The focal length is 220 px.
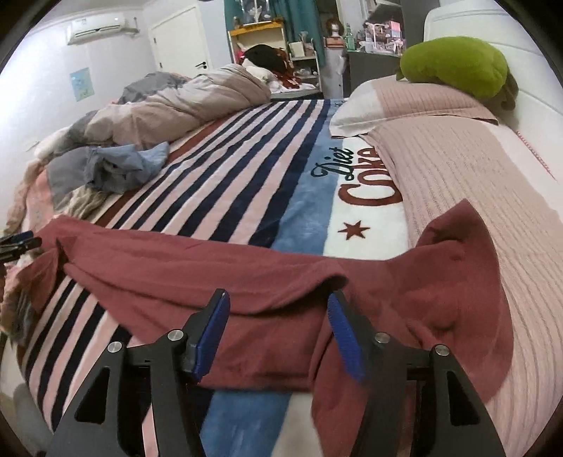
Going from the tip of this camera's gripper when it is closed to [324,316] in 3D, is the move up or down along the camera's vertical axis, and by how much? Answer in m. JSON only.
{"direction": "down", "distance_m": 0.025}

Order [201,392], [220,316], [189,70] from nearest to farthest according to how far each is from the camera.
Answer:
[220,316] → [201,392] → [189,70]

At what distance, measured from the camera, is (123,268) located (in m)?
0.255

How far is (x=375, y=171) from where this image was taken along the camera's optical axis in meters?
0.355

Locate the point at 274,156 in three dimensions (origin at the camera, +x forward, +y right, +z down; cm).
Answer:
(46.5, -0.5, -18.7)

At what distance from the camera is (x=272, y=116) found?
2.473 feet

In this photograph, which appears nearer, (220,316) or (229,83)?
(220,316)

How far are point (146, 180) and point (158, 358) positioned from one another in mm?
557

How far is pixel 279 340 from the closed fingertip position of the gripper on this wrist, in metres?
0.052

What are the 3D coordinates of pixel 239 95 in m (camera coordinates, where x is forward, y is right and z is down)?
(0.813, -0.166, -0.649)

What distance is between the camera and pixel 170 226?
1.103ft

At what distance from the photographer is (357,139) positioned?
0.473 meters

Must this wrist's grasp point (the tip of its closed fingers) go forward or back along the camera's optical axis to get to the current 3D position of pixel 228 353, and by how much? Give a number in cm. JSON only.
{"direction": "forward", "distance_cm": 2.8}

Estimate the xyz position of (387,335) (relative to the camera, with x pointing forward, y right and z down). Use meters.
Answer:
(0.073, 0.045, 0.039)

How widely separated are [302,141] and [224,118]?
20.47 inches

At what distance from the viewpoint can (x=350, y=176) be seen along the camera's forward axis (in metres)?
0.357

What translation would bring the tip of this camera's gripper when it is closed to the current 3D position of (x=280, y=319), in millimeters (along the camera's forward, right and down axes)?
(43, 2, 31)

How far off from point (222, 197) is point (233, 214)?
0.065 meters

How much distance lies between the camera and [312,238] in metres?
0.271

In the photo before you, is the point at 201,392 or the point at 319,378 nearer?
the point at 319,378

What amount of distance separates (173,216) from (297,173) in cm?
24.2

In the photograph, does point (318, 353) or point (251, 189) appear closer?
point (318, 353)

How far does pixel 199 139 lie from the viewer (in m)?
0.692

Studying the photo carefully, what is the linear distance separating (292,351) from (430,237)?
153mm

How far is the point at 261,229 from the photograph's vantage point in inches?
11.72

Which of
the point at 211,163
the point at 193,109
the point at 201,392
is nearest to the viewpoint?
the point at 201,392

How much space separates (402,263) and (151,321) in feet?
0.869
